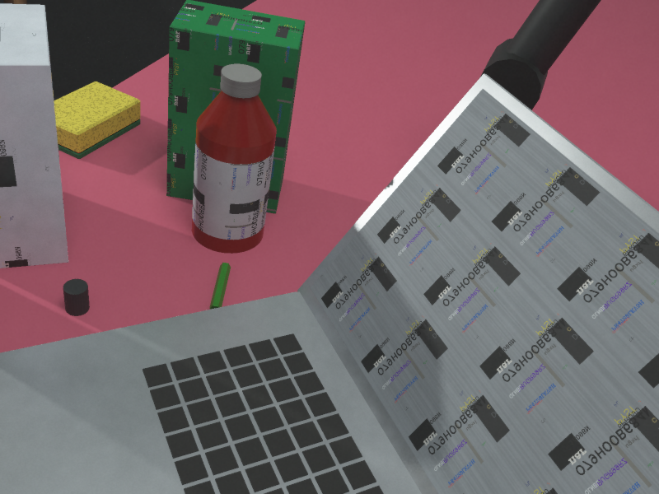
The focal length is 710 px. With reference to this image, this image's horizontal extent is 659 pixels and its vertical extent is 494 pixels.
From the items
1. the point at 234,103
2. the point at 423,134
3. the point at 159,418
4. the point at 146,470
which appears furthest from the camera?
the point at 423,134

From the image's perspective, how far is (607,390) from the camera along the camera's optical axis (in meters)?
0.38

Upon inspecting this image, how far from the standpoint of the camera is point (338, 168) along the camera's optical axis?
0.73 meters

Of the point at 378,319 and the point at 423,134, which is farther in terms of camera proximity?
the point at 423,134

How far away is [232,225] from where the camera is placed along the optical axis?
0.58 m

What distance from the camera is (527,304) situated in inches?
16.69

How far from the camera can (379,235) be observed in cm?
51.9

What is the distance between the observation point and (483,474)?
410 millimetres

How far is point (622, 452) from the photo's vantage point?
14.33 inches

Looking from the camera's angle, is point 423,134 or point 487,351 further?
point 423,134

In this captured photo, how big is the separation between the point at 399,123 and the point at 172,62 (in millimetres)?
335

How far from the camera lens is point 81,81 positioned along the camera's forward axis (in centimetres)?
207.6

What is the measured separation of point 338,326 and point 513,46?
0.917 ft

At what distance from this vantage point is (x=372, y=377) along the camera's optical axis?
48.4 centimetres

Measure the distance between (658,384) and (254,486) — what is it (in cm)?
23.2

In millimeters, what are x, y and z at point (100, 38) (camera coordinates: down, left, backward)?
(-685, 750, -2315)

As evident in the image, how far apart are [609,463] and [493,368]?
8.5 centimetres

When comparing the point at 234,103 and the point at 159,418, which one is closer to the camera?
the point at 159,418

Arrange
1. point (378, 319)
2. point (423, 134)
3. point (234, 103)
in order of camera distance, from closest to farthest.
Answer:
point (378, 319)
point (234, 103)
point (423, 134)

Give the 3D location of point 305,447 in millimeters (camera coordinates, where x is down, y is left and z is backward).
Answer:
(127, 15, -446)

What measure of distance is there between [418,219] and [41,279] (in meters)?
0.29

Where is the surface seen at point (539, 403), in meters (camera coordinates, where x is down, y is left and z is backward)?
(0.089, -0.119, -0.401)

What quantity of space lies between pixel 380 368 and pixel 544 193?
0.519 ft
